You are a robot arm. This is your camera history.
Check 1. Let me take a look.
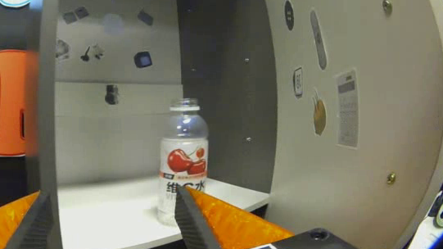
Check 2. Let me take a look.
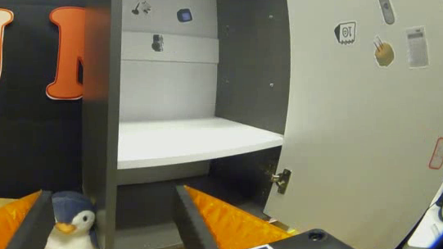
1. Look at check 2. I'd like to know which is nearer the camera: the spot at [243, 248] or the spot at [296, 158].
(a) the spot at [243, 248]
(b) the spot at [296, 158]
a
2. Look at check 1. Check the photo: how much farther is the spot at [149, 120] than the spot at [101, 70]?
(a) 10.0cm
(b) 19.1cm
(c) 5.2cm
a
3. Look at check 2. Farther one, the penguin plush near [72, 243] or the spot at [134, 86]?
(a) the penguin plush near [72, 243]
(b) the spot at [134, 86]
b
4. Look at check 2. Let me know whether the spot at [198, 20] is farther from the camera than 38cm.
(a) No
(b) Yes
b
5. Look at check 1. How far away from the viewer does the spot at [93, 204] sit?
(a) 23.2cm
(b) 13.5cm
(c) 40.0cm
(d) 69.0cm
c
